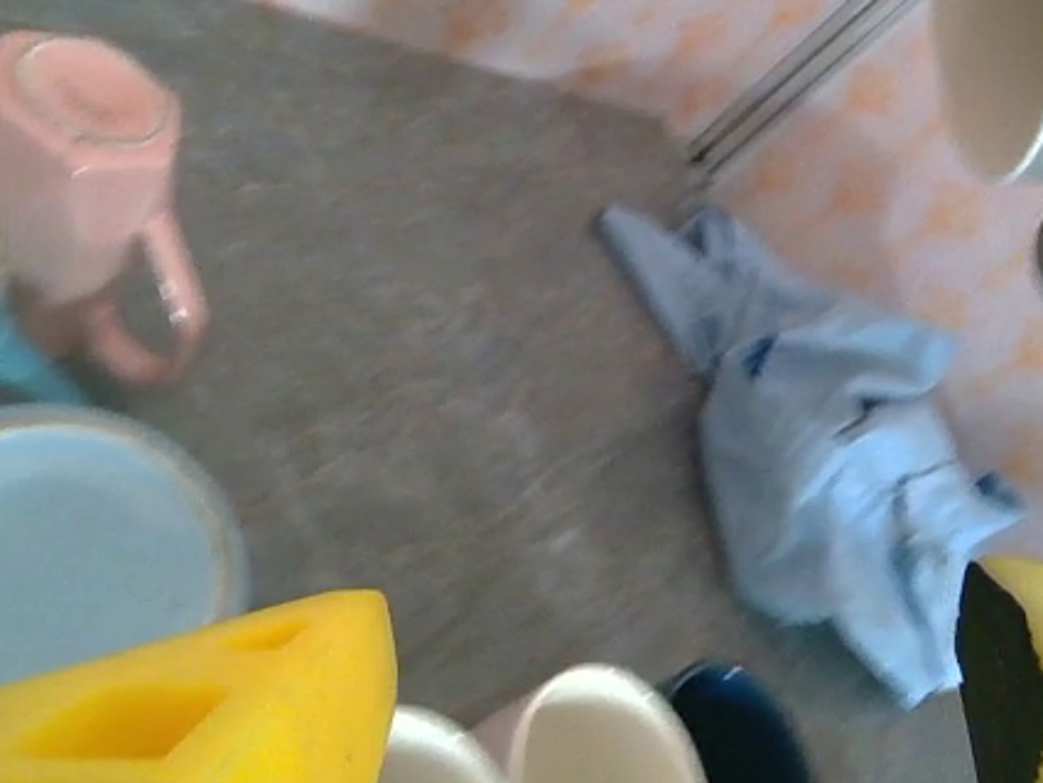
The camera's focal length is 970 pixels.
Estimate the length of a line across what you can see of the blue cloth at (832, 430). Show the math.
Physical size ~ 35.2 cm
Edge pixels: (757, 236), (933, 689)
Size in pixels = sqrt((933 - 757)**2 + (689 - 236)**2) = 486 px
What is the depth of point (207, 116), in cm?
50.7
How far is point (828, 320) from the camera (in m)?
0.664
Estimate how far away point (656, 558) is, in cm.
54.6
